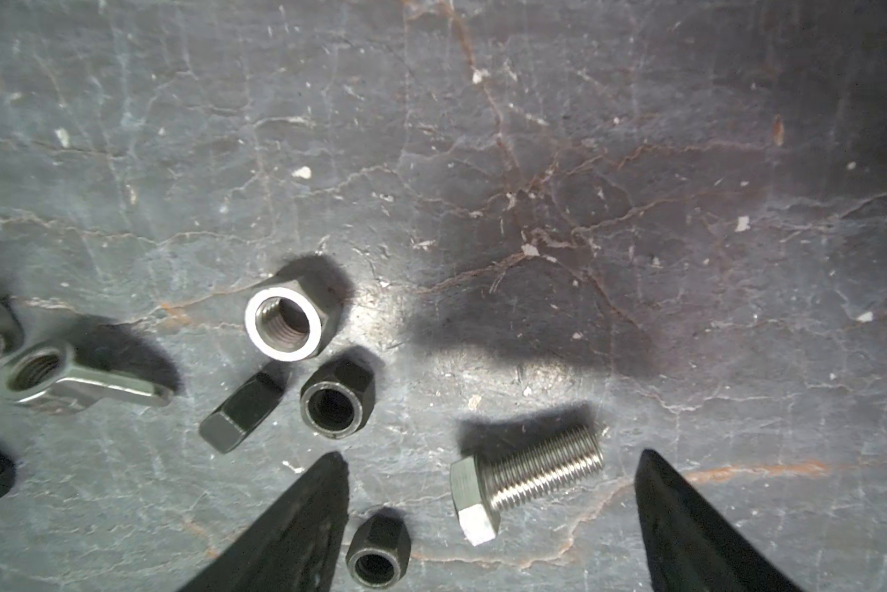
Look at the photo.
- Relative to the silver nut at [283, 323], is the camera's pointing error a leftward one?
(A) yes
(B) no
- (B)
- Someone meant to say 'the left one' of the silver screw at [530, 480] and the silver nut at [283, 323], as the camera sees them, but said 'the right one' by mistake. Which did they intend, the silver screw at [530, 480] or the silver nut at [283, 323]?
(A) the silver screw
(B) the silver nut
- (B)
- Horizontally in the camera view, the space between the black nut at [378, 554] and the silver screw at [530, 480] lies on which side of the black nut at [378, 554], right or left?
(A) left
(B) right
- (B)
